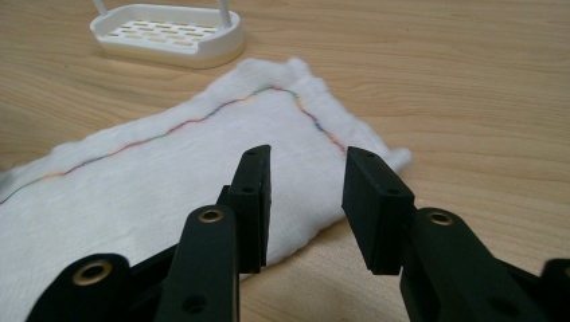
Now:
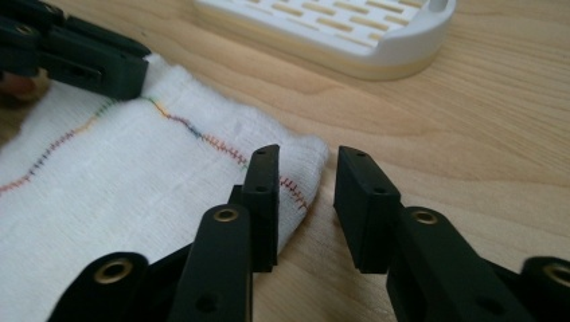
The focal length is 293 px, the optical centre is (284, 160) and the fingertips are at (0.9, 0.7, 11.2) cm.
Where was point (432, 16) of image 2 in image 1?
[227, 28]
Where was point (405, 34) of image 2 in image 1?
[213, 37]
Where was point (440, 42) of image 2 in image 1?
[239, 41]
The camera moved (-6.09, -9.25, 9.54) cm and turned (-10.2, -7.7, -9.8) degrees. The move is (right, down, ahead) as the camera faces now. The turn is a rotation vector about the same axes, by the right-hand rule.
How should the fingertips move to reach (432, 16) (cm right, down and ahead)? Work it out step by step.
Same point in image 1: (227, 28)
Lens distortion: small
With the camera's turn undone = (227, 28) rotated by (10.2, 7.7, 9.8) degrees = (293, -44)
Shift in x = 293 - 432 = -139 px
Pixels from centre = 293 - 284 = 9 px
Depth = (focal length * move right - pixels from centre * move ahead) / shift = (293 * (-6.09) - 9 * 9.54) / (-139) = (-1784.37 - 85.86) / (-139) = -1870.23 / (-139) = 13.5 cm
Right of the camera = (x - centre x) * depth / focal length = (432 - 284) * 13.5 / 293 = 6.8 cm
Down from the camera = (y - centre y) * depth / focal length = (16 - 160) * 13.5 / 293 = -6.6 cm
From the fingertips = (right, down, depth) - fingertips = (6.8, -6.6, 13.5) - (0.9, 0.7, 11.2) = (5.9, -7.3, 2.3) cm
Between the fingers? no
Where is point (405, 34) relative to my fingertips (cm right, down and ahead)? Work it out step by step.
Same point in image 1: (213, 37)
Lens distortion: small
With the camera's turn undone = (213, 37) rotated by (10.2, 7.7, 9.8) degrees = (277, -35)
Shift in x = 277 - 405 = -128 px
Pixels from centre = 277 - 284 = -7 px
Depth = (focal length * move right - pixels from centre * move ahead) / shift = (293 * (-6.09) - (-7) * 9.54) / (-128) = (-1784.37 - (-66.78)) / (-128) = -1717.59 / (-128) = 13.4 cm
Right of the camera = (x - centre x) * depth / focal length = (405 - 284) * 13.4 / 293 = 5.5 cm
Down from the camera = (y - centre y) * depth / focal length = (34 - 160) * 13.4 / 293 = -5.8 cm
From the fingertips = (right, down, depth) - fingertips = (5.5, -5.8, 13.4) - (0.9, 0.7, 11.2) = (4.6, -6.5, 2.2) cm
Between the fingers? no
